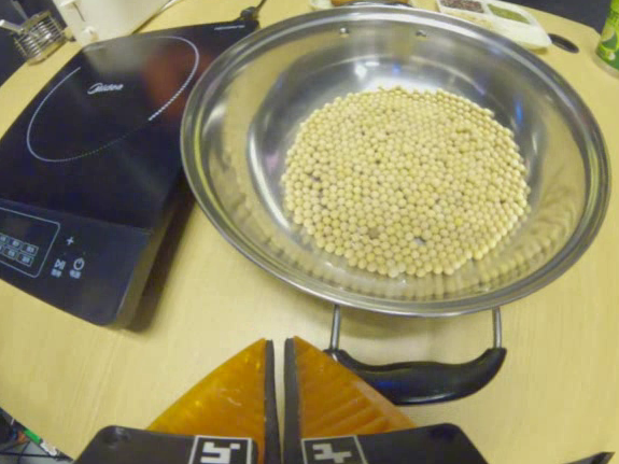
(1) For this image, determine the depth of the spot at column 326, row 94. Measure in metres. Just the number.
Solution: 0.263
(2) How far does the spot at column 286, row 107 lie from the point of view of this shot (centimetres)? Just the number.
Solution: 25.1
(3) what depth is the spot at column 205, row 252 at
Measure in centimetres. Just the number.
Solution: 22.4
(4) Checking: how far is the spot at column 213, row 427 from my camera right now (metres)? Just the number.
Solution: 0.081
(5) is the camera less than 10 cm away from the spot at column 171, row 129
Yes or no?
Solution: No.
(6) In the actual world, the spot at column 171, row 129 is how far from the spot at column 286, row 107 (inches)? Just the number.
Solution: 3.6
